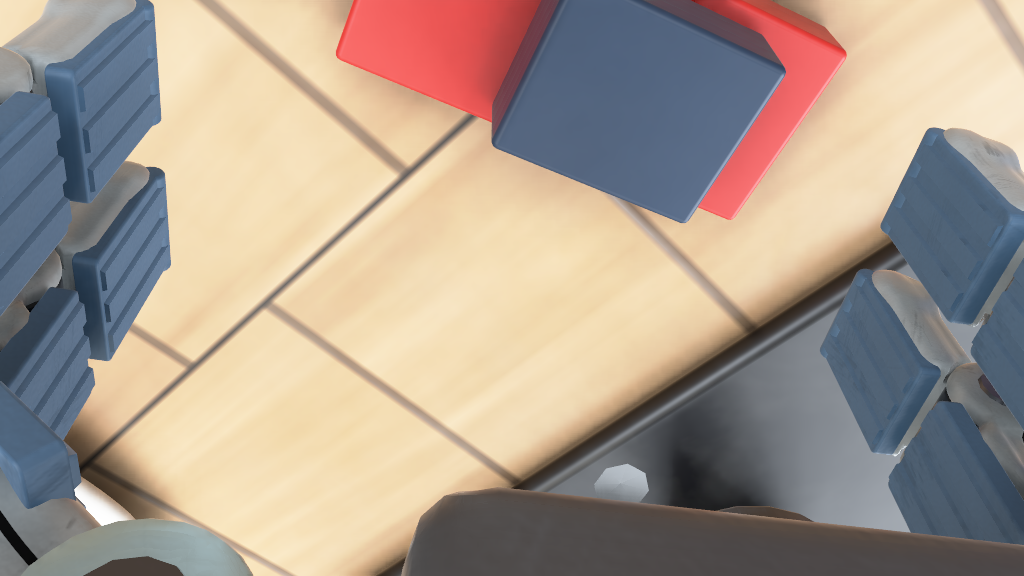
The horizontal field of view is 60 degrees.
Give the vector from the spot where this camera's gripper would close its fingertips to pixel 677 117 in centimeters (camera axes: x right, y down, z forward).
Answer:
(3.9, -2.8, 7.7)

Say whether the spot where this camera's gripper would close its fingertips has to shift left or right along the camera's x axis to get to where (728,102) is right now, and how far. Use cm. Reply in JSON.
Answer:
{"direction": "right", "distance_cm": 5.2}

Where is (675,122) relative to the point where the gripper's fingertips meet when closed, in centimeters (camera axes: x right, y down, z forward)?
(3.9, -2.7, 7.8)

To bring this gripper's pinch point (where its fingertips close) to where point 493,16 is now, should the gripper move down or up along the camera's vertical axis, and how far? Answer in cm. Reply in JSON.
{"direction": "up", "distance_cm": 5.7}

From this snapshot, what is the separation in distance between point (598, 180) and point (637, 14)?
4.5 centimetres

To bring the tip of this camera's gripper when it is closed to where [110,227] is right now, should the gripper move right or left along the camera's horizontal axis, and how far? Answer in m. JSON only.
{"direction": "left", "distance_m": 0.062}

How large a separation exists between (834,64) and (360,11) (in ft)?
0.429

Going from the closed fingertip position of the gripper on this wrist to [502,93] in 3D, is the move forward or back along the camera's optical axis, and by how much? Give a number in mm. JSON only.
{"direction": "forward", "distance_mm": 90}

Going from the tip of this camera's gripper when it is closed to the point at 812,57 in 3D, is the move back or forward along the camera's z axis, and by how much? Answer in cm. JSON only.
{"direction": "forward", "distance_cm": 9.5}

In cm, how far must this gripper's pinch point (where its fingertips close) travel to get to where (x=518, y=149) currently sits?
8.4

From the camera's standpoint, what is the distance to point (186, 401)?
0.347 metres

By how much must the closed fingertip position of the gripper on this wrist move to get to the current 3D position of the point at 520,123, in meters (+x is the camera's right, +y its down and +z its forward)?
(-0.001, -0.027, 0.077)

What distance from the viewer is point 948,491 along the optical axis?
126 millimetres

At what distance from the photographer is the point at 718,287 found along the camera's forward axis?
1.040 feet

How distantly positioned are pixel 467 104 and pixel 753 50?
0.261ft

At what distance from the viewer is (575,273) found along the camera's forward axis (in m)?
0.313

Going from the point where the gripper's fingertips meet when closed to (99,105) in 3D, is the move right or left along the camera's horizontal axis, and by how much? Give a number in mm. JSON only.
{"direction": "left", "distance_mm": 57}

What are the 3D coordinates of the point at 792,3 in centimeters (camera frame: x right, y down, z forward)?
(8.2, -8.3, 25.7)

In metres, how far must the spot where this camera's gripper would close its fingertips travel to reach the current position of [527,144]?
0.084

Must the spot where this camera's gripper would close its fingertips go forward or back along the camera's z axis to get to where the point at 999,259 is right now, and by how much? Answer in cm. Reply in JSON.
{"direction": "back", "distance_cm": 2.5}
